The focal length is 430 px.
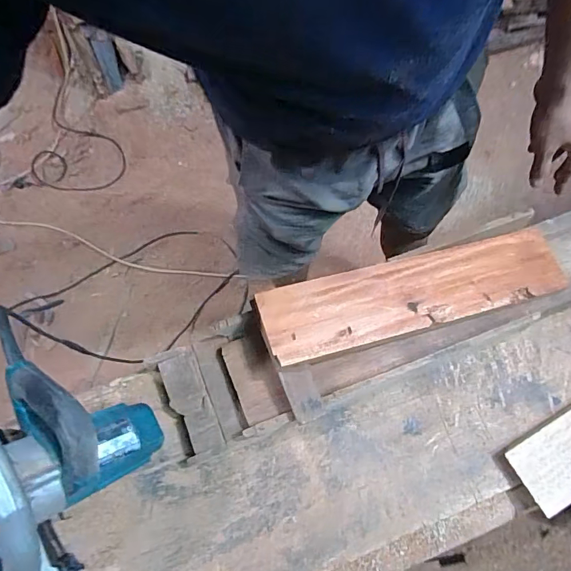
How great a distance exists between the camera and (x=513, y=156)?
1594mm

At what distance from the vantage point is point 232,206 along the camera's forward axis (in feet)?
4.91

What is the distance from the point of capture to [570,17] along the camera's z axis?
487mm

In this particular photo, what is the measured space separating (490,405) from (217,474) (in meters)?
0.43

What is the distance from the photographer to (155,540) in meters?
0.57

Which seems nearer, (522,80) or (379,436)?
(379,436)

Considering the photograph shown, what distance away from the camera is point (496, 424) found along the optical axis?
631mm

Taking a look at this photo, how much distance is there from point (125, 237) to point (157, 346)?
0.41 metres

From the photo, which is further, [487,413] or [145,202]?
[145,202]

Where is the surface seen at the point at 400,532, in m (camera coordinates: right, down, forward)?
(0.167, 0.361, 0.575)

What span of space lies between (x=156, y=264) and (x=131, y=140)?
1.707ft

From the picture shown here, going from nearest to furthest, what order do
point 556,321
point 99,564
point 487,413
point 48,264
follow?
point 99,564, point 487,413, point 556,321, point 48,264

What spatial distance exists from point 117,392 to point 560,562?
110.1 cm

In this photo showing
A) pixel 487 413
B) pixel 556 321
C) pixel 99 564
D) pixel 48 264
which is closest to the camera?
pixel 99 564

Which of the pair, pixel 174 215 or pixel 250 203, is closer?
pixel 250 203

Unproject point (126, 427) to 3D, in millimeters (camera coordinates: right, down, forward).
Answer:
(-207, 187, 548)

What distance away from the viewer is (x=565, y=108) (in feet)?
1.70

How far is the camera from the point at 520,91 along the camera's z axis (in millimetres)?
1630

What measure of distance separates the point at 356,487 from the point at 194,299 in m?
0.93

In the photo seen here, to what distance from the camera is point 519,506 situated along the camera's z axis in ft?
1.98

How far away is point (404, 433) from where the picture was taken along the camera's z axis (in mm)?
629

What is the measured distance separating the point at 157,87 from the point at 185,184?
0.36 m

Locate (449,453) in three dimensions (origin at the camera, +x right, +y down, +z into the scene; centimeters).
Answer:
(25.1, 25.8, 61.6)
